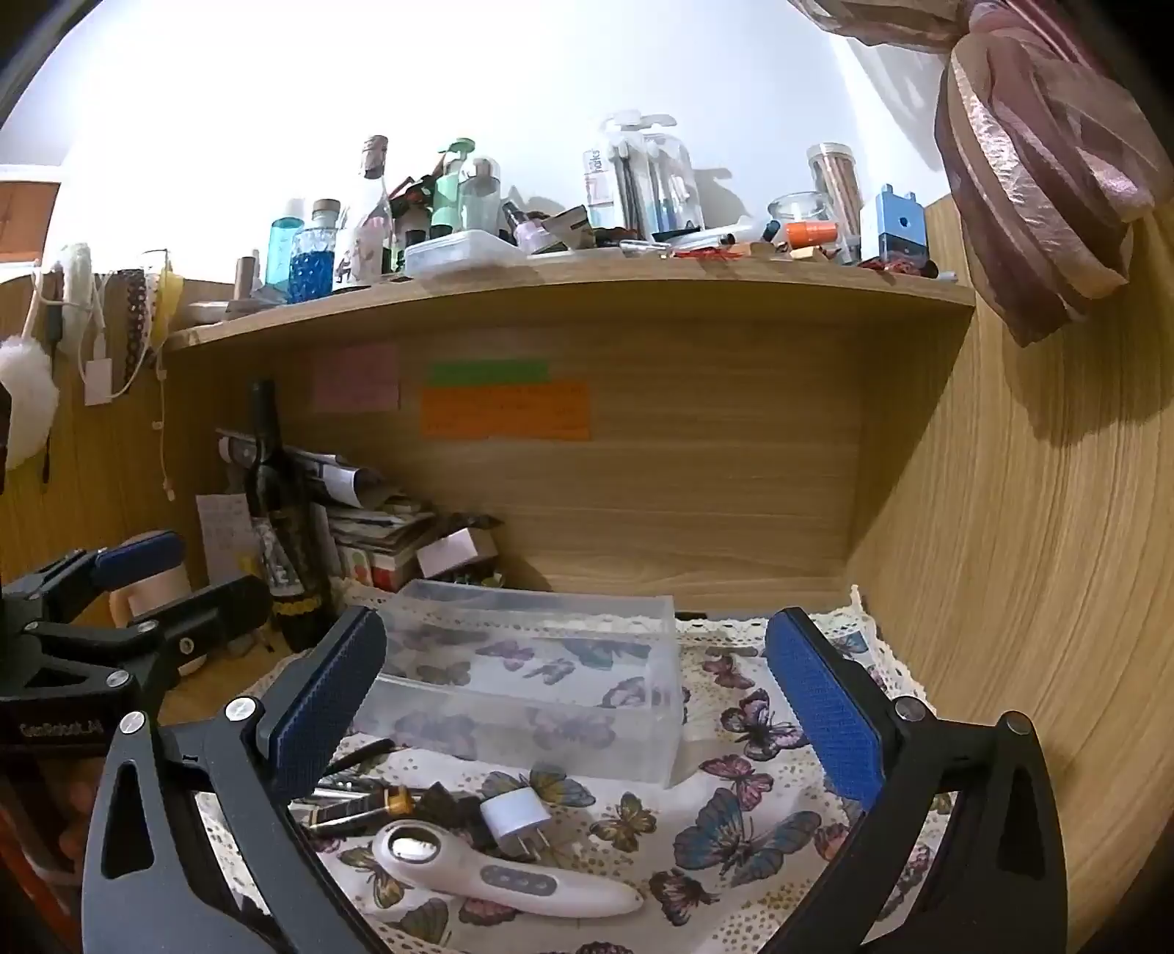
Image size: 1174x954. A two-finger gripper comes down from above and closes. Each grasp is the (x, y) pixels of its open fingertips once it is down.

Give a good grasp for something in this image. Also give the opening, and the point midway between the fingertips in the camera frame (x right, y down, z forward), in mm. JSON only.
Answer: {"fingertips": [[470, 840], [569, 828]], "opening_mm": 62, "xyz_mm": [-34, 214, 216]}

